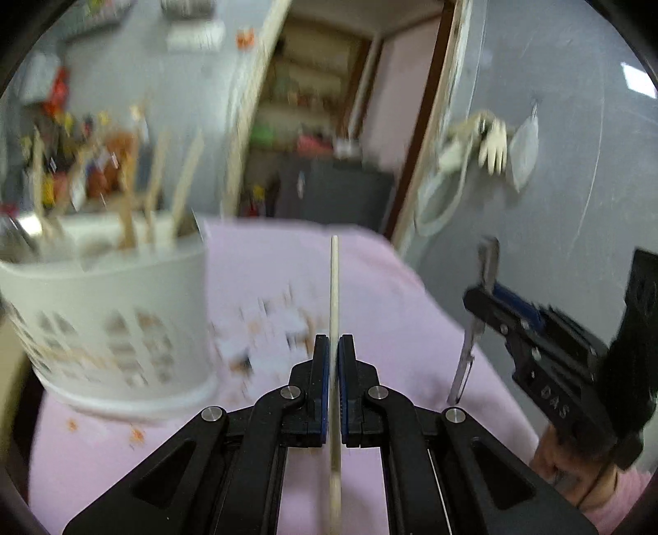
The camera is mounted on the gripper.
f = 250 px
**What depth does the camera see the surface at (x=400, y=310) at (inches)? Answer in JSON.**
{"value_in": 13.8}

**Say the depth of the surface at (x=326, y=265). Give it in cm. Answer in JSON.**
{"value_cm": 41.6}

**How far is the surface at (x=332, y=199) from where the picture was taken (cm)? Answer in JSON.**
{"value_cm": 124.9}

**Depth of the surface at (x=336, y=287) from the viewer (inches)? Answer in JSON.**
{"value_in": 5.6}

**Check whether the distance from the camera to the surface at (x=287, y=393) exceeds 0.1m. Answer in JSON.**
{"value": false}

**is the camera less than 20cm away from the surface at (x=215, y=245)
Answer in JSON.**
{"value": false}

